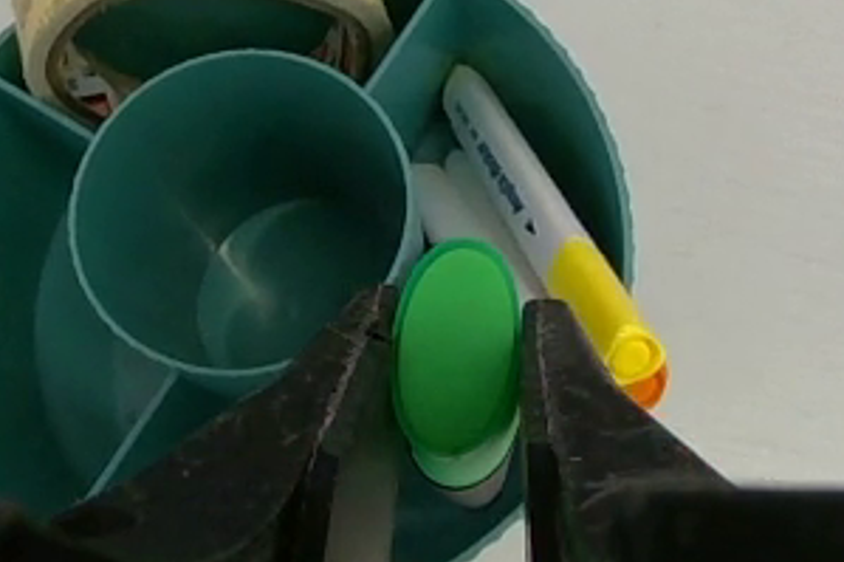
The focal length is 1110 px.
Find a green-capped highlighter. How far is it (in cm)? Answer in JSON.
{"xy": [458, 306], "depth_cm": 13.1}
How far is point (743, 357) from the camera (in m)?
0.315
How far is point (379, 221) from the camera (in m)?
0.276
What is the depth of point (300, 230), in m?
0.291
